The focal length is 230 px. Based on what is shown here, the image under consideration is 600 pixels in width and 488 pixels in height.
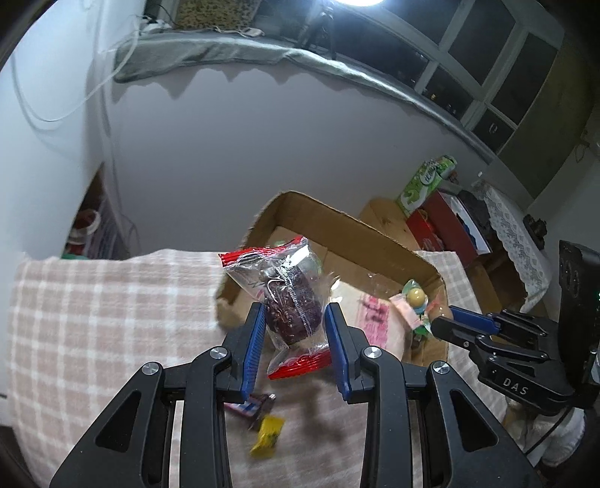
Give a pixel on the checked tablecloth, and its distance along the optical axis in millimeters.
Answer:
(105,308), 179 millimeters

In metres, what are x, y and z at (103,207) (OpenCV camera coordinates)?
(-0.594, -0.131, 0.519)

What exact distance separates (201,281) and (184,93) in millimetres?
458

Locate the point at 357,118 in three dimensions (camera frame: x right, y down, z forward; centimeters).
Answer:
(17.8, -37.8, 56.8)

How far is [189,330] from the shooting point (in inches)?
8.10

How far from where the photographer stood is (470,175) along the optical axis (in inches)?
34.64

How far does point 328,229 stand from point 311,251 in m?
0.165

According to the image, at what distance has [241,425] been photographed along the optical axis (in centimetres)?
16.5

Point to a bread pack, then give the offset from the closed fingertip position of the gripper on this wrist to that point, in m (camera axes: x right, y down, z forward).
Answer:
[371,319], offset (0.082, 0.040, 0.102)

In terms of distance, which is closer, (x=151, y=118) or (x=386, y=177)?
(x=151, y=118)

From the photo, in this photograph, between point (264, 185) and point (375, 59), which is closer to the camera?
point (264, 185)

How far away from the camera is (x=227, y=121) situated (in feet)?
1.634

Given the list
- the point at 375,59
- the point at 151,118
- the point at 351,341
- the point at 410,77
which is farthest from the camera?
the point at 410,77

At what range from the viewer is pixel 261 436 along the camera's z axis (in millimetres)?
155

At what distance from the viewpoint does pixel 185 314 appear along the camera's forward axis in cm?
21.3

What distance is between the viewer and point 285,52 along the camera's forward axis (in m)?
0.376

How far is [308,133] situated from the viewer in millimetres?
587

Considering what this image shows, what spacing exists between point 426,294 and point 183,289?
1.064ft

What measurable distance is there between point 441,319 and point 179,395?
18.6 cm
